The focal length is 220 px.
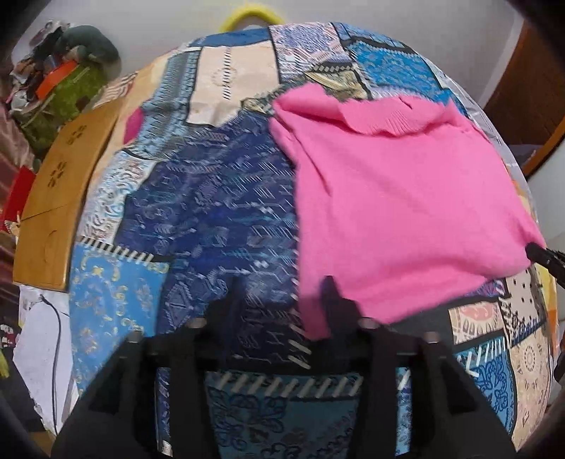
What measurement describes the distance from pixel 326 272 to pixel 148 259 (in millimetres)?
167

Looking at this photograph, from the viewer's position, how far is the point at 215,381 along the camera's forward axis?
10.8 centimetres

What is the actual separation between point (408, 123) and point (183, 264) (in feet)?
0.817

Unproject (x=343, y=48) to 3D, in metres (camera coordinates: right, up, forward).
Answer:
(0.141, 0.419, 0.363)

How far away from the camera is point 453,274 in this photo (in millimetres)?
116

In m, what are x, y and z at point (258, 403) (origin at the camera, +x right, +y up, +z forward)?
(-0.015, -0.106, 0.100)

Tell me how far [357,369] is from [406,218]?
11.0cm

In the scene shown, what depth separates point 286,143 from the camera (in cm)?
17.1

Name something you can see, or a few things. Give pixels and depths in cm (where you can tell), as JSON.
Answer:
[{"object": "patchwork quilt", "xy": [219, 219], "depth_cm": 16.4}, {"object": "wooden board", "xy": [60, 198]}]

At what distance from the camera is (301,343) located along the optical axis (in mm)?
119

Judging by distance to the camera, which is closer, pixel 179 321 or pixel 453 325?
pixel 453 325

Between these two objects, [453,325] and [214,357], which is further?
[453,325]

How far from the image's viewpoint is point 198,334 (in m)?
0.072

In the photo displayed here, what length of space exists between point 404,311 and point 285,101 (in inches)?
8.13

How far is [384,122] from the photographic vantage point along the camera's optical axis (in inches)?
6.99

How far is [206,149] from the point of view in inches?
8.54

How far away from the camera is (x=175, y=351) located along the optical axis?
0.062 m

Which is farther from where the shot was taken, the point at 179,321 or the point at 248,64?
the point at 248,64
